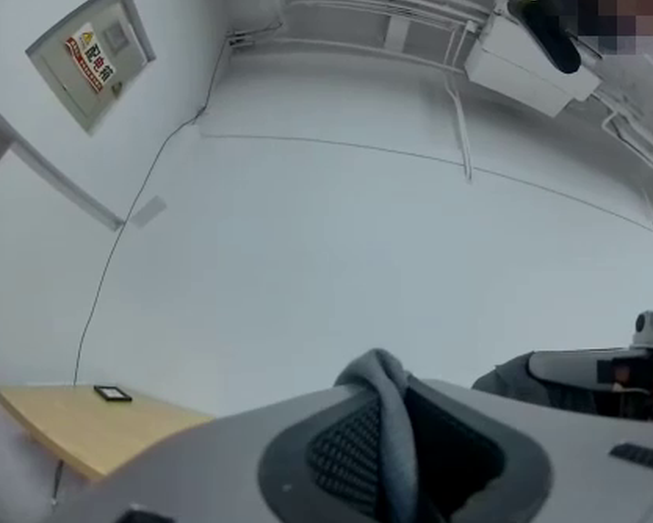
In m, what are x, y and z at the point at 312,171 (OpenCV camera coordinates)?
(-0.088, -0.485, 1.263)

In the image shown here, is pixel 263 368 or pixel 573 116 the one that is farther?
pixel 573 116

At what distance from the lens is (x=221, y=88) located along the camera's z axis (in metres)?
1.56

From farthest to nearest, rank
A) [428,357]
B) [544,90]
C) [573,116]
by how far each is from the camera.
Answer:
[573,116] → [544,90] → [428,357]

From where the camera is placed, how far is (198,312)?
1052mm

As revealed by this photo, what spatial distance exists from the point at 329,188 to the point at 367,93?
884 mm

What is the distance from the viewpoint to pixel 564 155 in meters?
1.26

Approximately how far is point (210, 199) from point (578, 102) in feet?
10.55

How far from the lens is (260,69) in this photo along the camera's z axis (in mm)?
1613

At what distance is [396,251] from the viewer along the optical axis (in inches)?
42.77

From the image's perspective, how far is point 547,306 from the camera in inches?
36.50

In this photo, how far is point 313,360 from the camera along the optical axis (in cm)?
95.3

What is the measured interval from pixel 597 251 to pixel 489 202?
1020 millimetres

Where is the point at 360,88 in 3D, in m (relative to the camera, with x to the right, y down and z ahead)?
(0.183, -1.249, 1.485)

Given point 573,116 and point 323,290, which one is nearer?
point 323,290

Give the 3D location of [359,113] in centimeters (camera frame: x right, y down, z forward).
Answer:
(17.1, -96.9, 140.0)

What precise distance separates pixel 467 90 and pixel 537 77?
59.9 centimetres

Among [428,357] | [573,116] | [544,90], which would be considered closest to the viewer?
[428,357]

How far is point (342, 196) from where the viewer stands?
120.1 cm

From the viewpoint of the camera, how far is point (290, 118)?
4.619 feet

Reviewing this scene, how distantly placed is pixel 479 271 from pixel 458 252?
0.505 ft

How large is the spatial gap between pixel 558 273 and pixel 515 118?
1.41 m

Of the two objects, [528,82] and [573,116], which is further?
[573,116]
